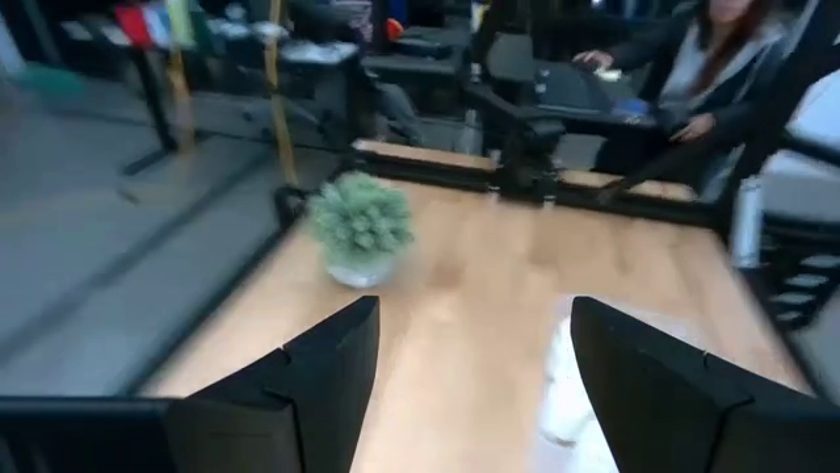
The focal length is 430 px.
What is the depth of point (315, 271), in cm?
65.2
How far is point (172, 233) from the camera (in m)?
2.361
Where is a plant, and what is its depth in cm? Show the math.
Position in the image: (360, 214)
Edge pixels: (314, 230), (408, 205)
Size in pixels = √((408 - 314)² + (230 - 205)²) = 97 px
True size ≈ 13.2 cm
Distance from the camera = focal length · true size / size in pixels = 430 · 13.2 / 97 = 58.5 cm
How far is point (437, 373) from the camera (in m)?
0.504
